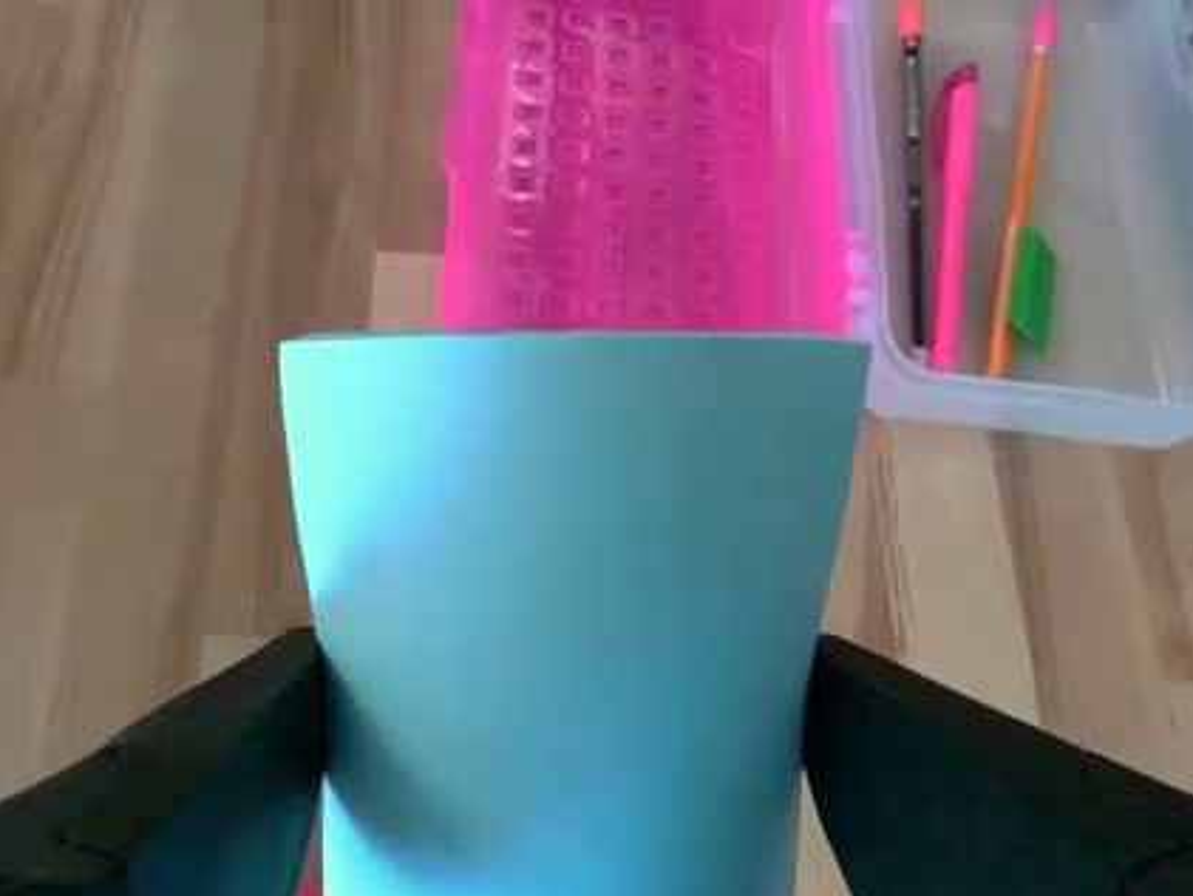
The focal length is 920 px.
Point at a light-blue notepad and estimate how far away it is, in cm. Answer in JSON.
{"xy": [576, 491], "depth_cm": 7.9}
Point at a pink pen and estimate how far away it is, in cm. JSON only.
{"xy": [959, 100], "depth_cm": 36.3}
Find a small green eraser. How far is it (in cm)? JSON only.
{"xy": [1035, 267], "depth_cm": 33.8}
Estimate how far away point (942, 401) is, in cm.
30.3
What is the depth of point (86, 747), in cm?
27.7
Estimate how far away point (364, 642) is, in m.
0.091
